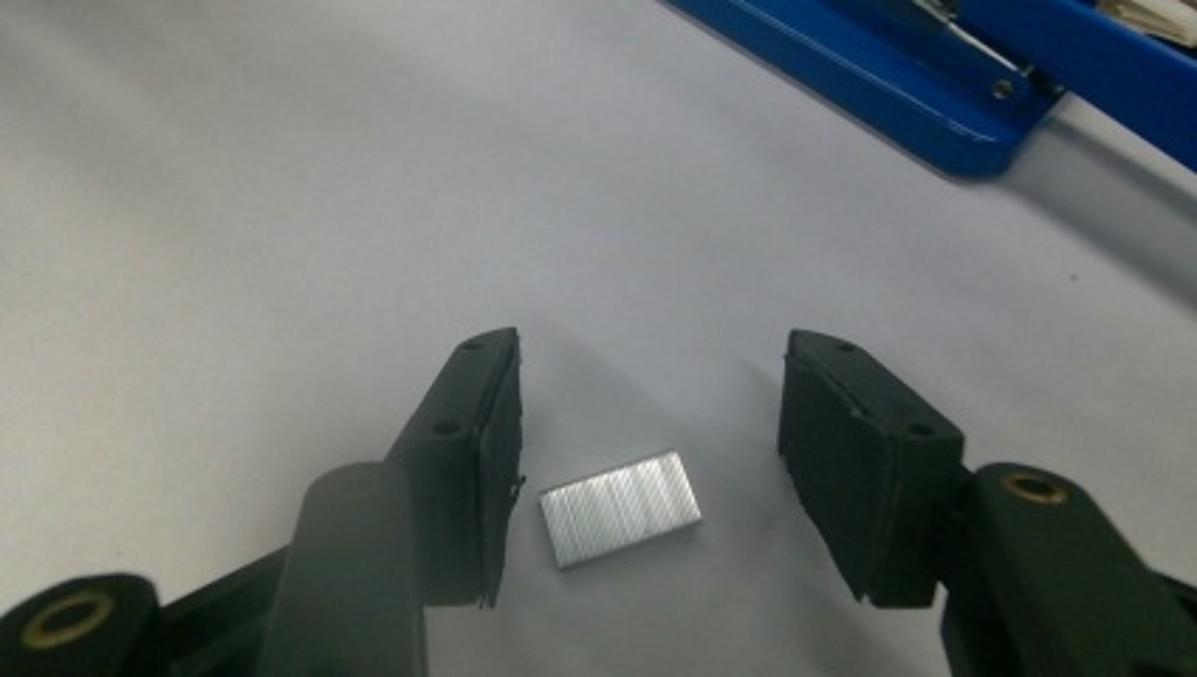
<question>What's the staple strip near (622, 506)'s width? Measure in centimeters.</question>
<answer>1.3 cm.</answer>
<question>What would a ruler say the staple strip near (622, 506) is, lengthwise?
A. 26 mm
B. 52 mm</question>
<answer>A</answer>
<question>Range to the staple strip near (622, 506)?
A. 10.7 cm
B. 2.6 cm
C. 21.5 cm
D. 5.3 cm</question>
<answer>A</answer>
